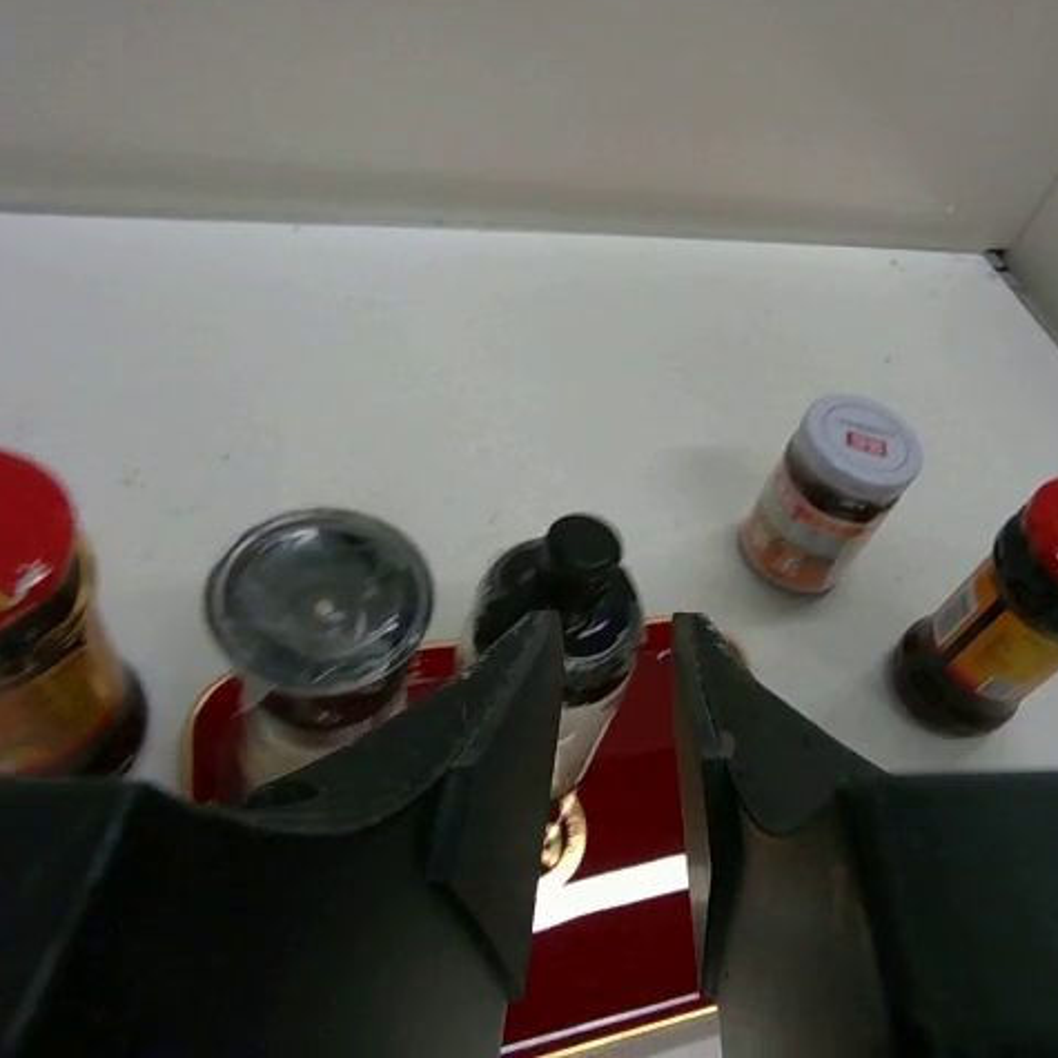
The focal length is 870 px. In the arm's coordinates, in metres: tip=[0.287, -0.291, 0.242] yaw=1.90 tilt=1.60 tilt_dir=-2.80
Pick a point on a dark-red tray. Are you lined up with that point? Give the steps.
Dark-red tray: at (615, 883)
Spot straight below the gripper: (450, 980)
Error right in the picture ~ 0.060 m
Error up in the picture ~ 0.041 m
Picture right, in the arm's axes = (cos(yaw), sin(yaw)) = (cos(1.90), sin(1.90)) = (-0.323, 0.946)
Picture up, in the arm's axes = (-sin(yaw), cos(yaw)) = (-0.946, -0.323)
Move = error right * picture right + error up * picture up = 0.060 * (-0.323, 0.946) + 0.041 * (-0.946, -0.323) = (-0.058, 0.044) m
New position = tip + move = (0.287, -0.291) + (-0.058, 0.044) = (0.229, -0.247) m
Distance to move = sqrt((-0.058)**2 + 0.044**2) = 0.073 m
Lined up (within 0.02 m)? 0.073 >= 0.02, so no
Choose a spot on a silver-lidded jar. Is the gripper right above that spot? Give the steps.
Silver-lidded jar: at (319, 611)
Spot straight below the gripper: (450, 980)
Error right in the picture ~ -0.061 m
Error up in the picture ~ 0.059 m
Picture right, in the arm's axes = (cos(yaw), sin(yaw)) = (cos(1.90), sin(1.90)) = (-0.323, 0.946)
Picture up, in the arm's axes = (-sin(yaw), cos(yaw)) = (-0.946, -0.323)
Move = error right * picture right + error up * picture up = -0.061 * (-0.323, 0.946) + 0.059 * (-0.946, -0.323) = (-0.036, -0.077) m
New position = tip + move = (0.287, -0.291) + (-0.036, -0.077) = (0.251, -0.368) m
Distance to move = sqrt((-0.036)**2 + (-0.077)**2) = 0.085 m
Lined up (within 0.02 m)? 0.085 >= 0.02, so no
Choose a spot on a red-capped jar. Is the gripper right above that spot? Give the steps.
Red-capped jar: at (1, 615)
Spot straight below the gripper: (450, 980)
Error right in the picture ~ -0.138 m
Error up in the picture ~ 0.045 m
Picture right, in the arm's axes = (cos(yaw), sin(yaw)) = (cos(1.90), sin(1.90)) = (-0.323, 0.946)
Picture up, in the arm's axes = (-sin(yaw), cos(yaw)) = (-0.946, -0.323)
Move = error right * picture right + error up * picture up = -0.138 * (-0.323, 0.946) + 0.045 * (-0.946, -0.323) = (0.002, -0.145) m
New position = tip + move = (0.287, -0.291) + (0.002, -0.145) = (0.289, -0.436) m
Distance to move = sqrt(0.002**2 + (-0.145)**2) = 0.145 m
Lined up (within 0.02 m)? 0.145 >= 0.02, so no
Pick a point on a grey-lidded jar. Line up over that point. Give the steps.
Grey-lidded jar: at (836, 491)
Spot straight below the gripper: (450, 980)
Error right in the picture ~ 0.140 m
Error up in the picture ~ 0.200 m
Picture right, in the arm's axes = (cos(yaw), sin(yaw)) = (cos(1.90), sin(1.90)) = (-0.323, 0.946)
Picture up, in the arm's axes = (-sin(yaw), cos(yaw)) = (-0.946, -0.323)
Move = error right * picture right + error up * picture up = 0.140 * (-0.323, 0.946) + 0.200 * (-0.946, -0.323) = (-0.234, 0.068) m
New position = tip + move = (0.287, -0.291) + (-0.234, 0.068) = (0.053, -0.223) m
Distance to move = sqrt((-0.234)**2 + 0.068**2) = 0.244 m
Lined up already (within 0.02 m)? 0.244 >= 0.02, so no
